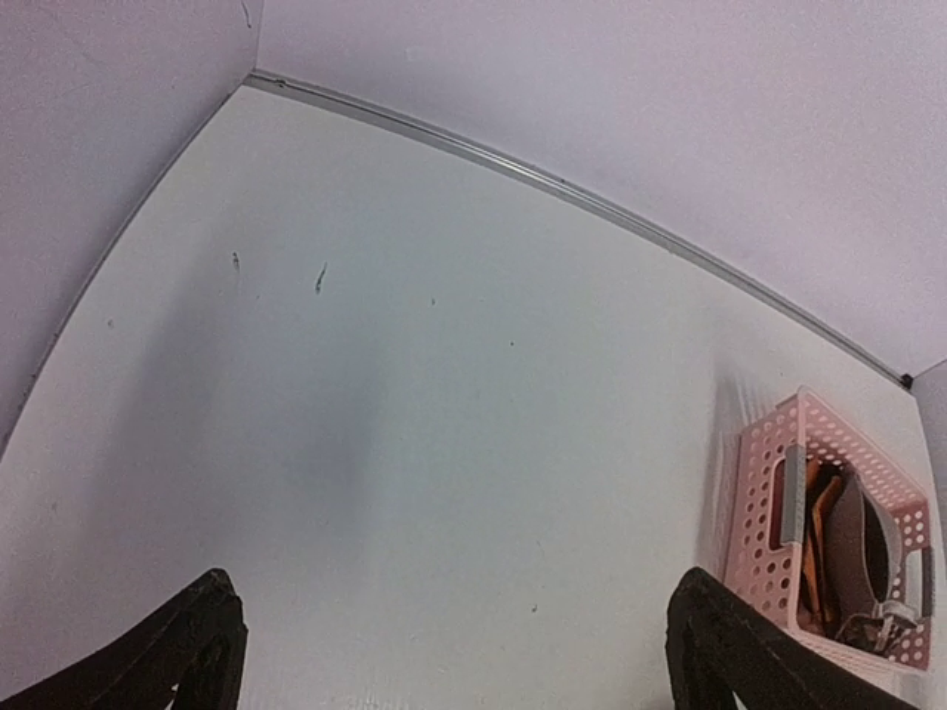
In the left-right direction, the pink basket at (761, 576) is displaced from the claw by 218 mm to the right.
For the fingertips to be even with the pink basket, the arm must advance 134 mm.
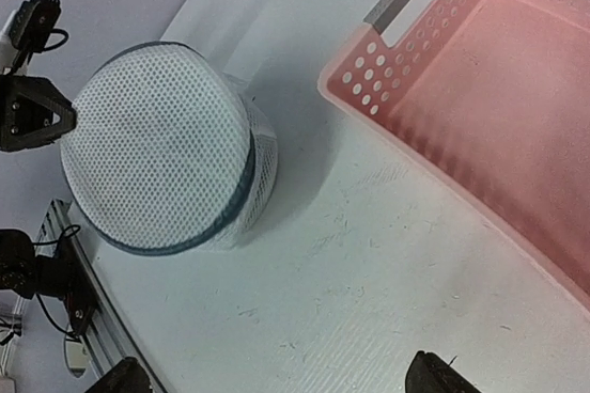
In the left-right direction, the pink basket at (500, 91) is displaced from the claw by 175 mm to the right.
For the fingertips to be even with the pink basket, the arm must advance 193 mm.
